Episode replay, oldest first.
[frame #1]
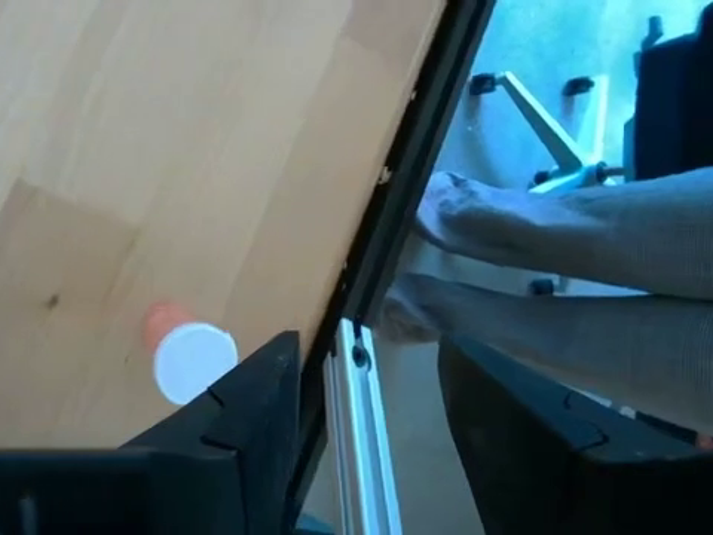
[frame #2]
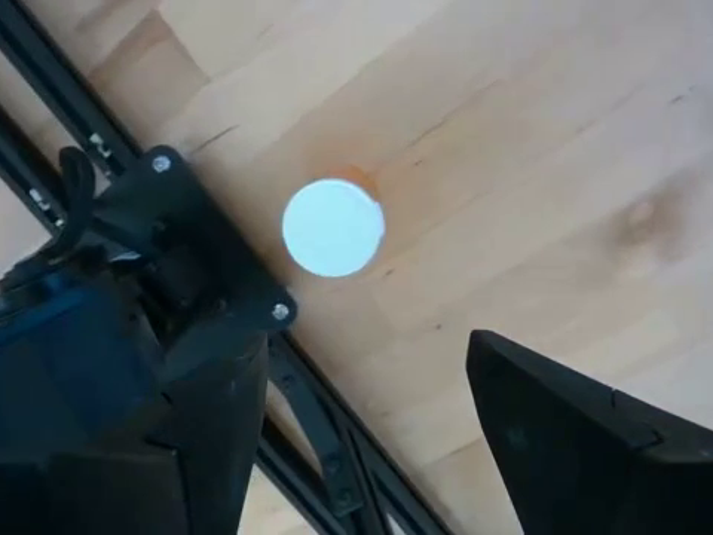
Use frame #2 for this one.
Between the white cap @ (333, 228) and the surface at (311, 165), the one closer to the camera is the white cap @ (333, 228).
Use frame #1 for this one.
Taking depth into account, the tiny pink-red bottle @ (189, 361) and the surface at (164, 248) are 3in apart.
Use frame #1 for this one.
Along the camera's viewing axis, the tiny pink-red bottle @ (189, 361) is 5in out.
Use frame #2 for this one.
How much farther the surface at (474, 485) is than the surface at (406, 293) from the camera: 2in.
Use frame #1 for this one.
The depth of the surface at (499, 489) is 3in.
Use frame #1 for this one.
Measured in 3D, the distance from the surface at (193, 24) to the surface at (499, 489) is 8in.
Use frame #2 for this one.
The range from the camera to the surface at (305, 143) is 11in.
